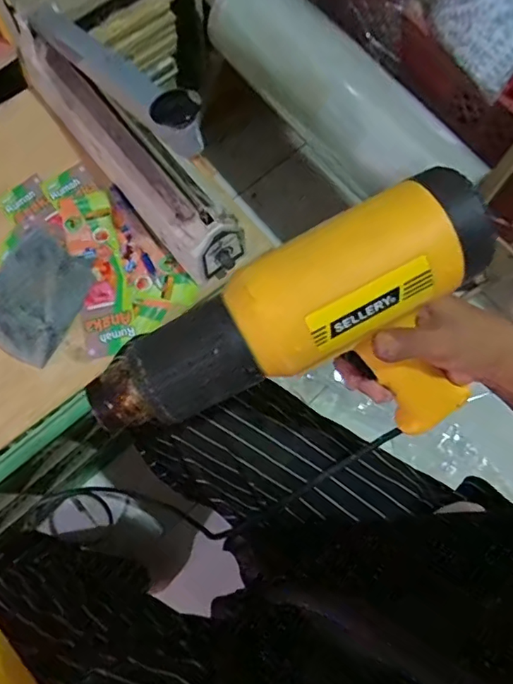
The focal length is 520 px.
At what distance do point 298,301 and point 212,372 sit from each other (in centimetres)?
6.1

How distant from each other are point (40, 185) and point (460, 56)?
606 millimetres

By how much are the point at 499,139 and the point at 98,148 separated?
624 mm

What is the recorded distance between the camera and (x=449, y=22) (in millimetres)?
741

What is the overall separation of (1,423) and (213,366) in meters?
0.426

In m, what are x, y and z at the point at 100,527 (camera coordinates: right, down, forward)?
(-0.251, 0.300, 0.825)

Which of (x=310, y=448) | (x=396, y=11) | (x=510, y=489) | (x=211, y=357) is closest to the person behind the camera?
(x=211, y=357)

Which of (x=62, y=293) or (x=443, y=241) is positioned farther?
(x=62, y=293)

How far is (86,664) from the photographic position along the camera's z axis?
15.73 inches

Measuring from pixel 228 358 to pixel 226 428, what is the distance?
0.236 metres

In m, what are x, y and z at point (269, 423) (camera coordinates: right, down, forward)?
(0.013, 0.080, 0.507)

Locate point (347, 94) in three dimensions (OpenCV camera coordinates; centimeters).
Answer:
(12.6, -34.3, 72.8)

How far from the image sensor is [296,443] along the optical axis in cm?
50.2

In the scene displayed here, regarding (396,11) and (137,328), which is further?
(396,11)

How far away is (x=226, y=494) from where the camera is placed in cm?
52.5

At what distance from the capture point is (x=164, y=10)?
31.18 inches

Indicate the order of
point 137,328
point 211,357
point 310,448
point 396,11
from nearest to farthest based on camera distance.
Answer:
point 211,357 < point 310,448 < point 137,328 < point 396,11

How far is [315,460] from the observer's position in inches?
19.56

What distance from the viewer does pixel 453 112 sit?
2.856ft

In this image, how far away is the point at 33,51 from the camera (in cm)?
65.2

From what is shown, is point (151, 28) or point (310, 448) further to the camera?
point (151, 28)

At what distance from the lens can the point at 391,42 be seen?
850mm

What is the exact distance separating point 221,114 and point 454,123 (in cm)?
42.1
